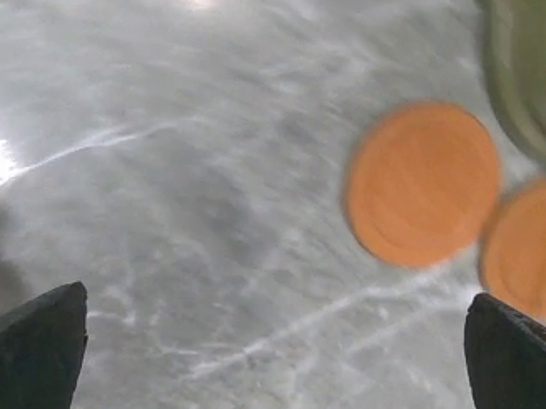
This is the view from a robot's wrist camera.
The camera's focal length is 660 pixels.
Prompt: What distance separates pixel (152, 214) from pixel (495, 373) (millimetres)?
Response: About 226 millimeters.

Prompt: What distance separates pixel (354, 351) from pixel (177, 384) (millimetres)?
Response: About 100 millimeters.

Prompt: What distance separates pixel (187, 59) from pixel (221, 358) (millimetres)?
Response: About 156 millimeters.

